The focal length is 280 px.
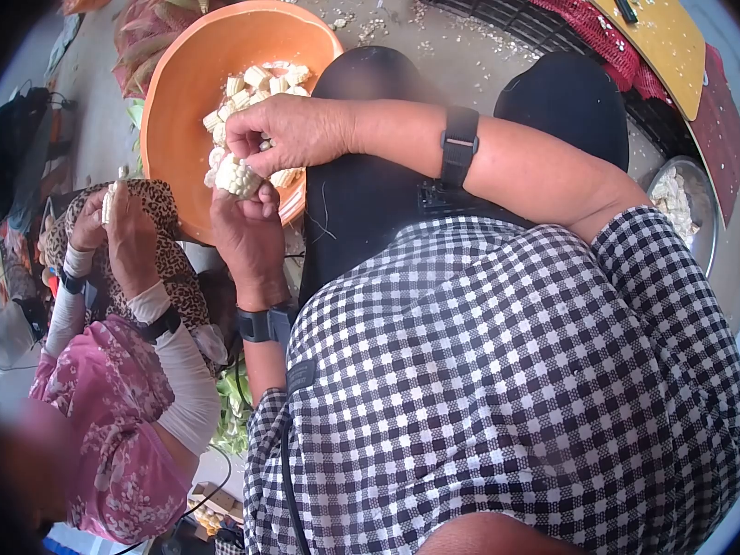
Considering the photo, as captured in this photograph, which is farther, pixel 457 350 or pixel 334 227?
pixel 334 227

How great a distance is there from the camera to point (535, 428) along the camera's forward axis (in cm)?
11.0

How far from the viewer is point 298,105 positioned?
191 millimetres

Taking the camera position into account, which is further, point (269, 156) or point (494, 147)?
point (269, 156)

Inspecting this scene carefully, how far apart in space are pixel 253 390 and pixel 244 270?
0.518 feet

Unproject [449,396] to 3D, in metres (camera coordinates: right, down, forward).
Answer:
(0.046, 0.070, 0.150)

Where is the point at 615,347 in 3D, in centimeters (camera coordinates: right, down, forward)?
(12.9, 3.7, 10.4)

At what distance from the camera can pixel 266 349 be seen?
0.295m

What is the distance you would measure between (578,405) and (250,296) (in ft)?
0.943

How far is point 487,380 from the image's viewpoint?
14.6 centimetres

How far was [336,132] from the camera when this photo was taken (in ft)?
0.647

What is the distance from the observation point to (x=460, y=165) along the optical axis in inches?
7.72

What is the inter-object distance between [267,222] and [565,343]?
0.965 feet

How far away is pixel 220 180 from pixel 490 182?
0.247 meters

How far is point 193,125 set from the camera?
557 mm

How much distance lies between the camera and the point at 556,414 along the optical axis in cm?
10.7

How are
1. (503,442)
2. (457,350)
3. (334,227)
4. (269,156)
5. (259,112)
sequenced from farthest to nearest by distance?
(334,227) > (269,156) > (259,112) > (457,350) > (503,442)

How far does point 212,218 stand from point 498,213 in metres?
0.275

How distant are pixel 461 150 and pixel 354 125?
8.4cm

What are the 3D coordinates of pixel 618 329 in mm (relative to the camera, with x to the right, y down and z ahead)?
(132, 28, 106)

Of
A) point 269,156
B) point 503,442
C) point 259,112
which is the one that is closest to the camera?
point 503,442

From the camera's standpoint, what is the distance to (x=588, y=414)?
9.6 cm
